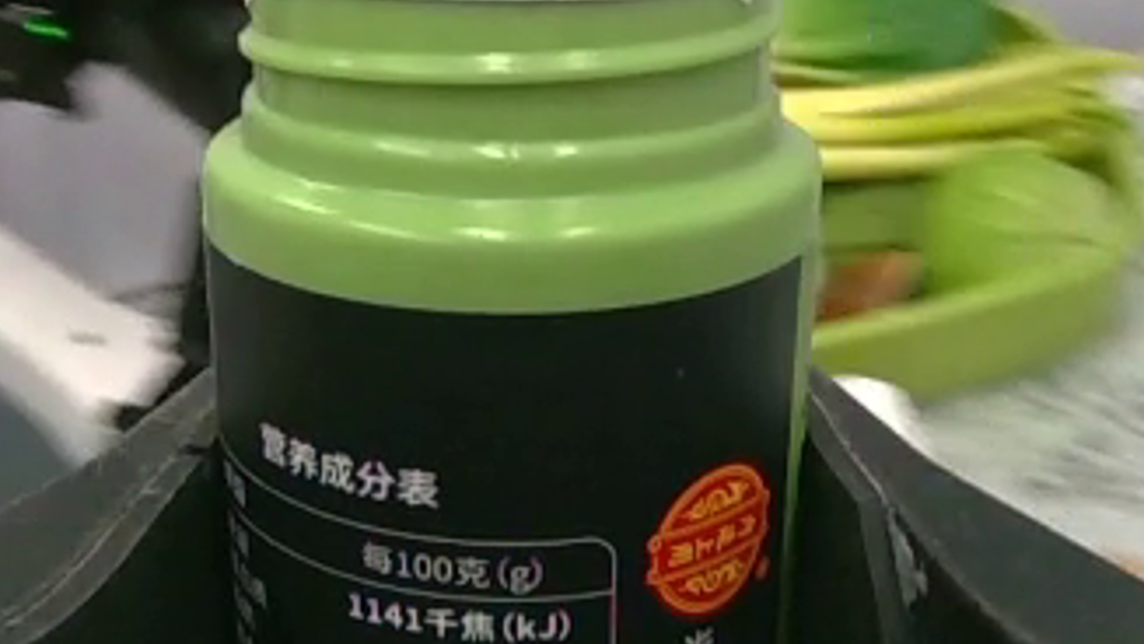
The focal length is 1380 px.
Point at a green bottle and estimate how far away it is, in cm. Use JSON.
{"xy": [512, 183], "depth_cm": 9.0}
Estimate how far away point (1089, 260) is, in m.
0.627
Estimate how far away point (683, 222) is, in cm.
9.1
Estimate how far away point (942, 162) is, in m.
0.707
